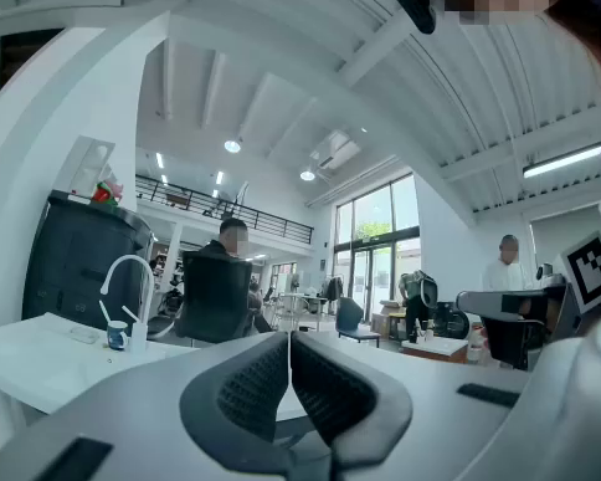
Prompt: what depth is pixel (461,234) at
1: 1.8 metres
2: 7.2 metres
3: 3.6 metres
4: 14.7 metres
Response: 3

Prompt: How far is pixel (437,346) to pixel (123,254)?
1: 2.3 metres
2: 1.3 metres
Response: 1

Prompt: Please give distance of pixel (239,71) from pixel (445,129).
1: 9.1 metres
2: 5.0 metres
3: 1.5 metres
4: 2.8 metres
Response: 2

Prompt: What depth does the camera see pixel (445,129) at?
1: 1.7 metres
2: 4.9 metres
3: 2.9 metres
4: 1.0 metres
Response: 1

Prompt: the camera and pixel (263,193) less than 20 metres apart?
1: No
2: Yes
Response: 2

